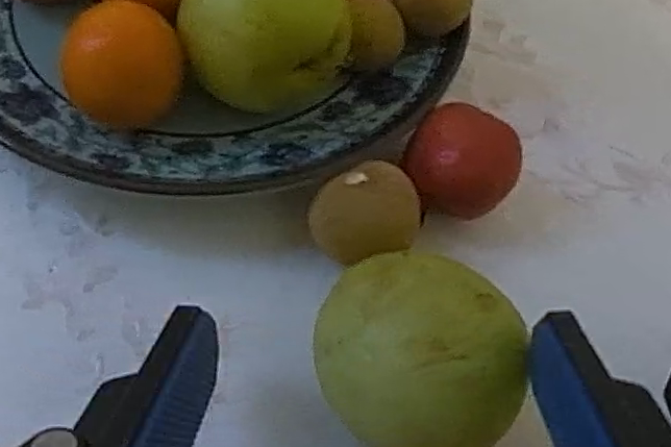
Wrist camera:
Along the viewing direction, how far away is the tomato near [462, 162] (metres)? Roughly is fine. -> About 0.16 metres.
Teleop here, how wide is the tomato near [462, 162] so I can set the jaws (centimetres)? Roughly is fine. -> About 3 centimetres.
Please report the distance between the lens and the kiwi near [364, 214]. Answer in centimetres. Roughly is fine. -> About 15 centimetres.
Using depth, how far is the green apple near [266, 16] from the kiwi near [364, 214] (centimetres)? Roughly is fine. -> About 5 centimetres.
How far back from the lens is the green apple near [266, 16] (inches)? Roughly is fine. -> About 6 inches.
